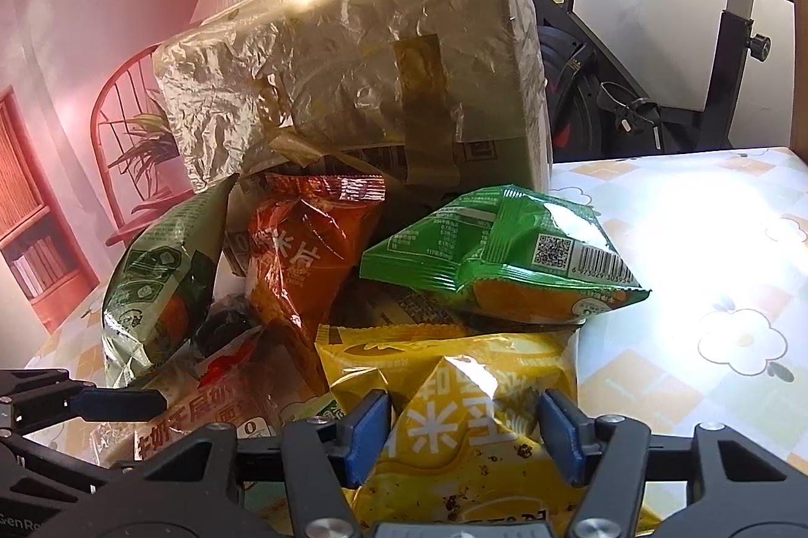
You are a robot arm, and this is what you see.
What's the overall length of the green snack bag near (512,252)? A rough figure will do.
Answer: Around 10 centimeters.
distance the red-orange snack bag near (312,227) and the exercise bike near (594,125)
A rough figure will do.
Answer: Around 98 centimeters.
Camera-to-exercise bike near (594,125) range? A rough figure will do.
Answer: Around 106 centimeters.
